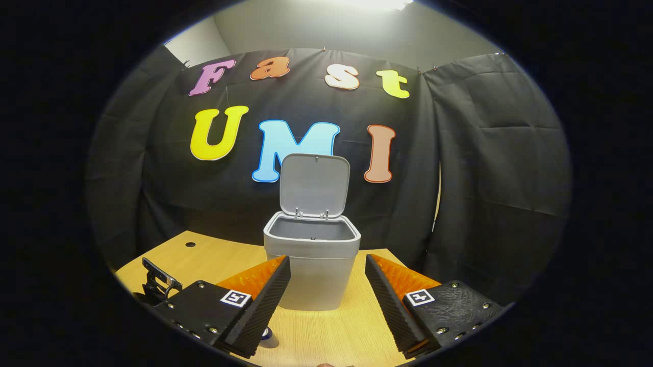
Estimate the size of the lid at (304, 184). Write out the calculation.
True size ≈ 19.4 cm
Edge pixels: (280, 183), (347, 188)
Size in the image = √((347 - 280)² + (188 - 183)²) = 67 px
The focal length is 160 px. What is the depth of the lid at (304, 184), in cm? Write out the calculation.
Distance from the camera = focal length × true size / size in the image = 160 × 19.4 / 67 = 46.3 cm
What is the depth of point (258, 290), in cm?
7.8
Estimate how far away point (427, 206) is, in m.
0.738
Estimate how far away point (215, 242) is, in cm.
56.4
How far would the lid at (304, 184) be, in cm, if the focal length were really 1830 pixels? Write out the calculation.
Distance from the camera = focal length × true size / size in the image = 1830 × 19.4 / 67 = 529.9 cm
